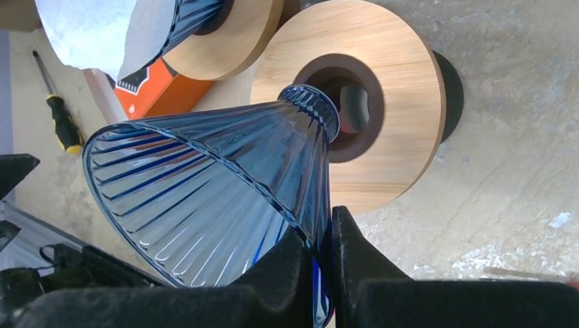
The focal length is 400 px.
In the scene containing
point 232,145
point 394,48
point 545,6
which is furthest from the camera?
point 545,6

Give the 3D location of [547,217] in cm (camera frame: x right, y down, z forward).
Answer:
(20.1, 4.2, 29.7)

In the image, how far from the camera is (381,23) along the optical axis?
205 mm

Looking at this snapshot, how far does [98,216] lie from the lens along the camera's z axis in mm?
663

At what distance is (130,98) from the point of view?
1.578 ft

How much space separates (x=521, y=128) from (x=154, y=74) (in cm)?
36.9

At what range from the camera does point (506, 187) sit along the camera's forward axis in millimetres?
311

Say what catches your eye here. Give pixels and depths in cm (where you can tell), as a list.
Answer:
- yellow-handled screwdriver (61, 111): 63.4 cm
- blue ribbed glass dripper (211, 191)
- round wooden stand (387, 97): 21.1 cm

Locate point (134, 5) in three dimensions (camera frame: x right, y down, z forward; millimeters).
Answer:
(-68, -71, 183)

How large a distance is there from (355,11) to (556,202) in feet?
0.72

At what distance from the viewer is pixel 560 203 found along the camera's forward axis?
0.29 metres

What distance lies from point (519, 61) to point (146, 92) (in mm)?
376

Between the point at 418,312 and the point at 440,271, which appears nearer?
the point at 418,312

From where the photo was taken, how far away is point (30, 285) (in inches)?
21.98

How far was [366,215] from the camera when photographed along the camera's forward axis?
39.0 centimetres

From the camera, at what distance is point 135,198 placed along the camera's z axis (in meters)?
0.16

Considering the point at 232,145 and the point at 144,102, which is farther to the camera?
the point at 144,102
